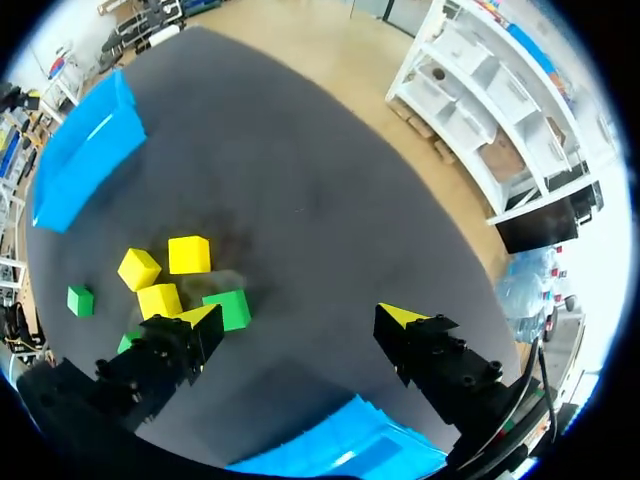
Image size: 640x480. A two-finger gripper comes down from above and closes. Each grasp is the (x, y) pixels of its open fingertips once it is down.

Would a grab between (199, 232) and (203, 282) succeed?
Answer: Yes

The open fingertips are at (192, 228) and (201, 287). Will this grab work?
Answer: Yes

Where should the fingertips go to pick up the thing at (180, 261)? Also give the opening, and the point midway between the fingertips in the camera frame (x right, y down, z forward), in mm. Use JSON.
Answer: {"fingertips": [[182, 234], [208, 282]], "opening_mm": 52, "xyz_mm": [-101, 22, 169]}

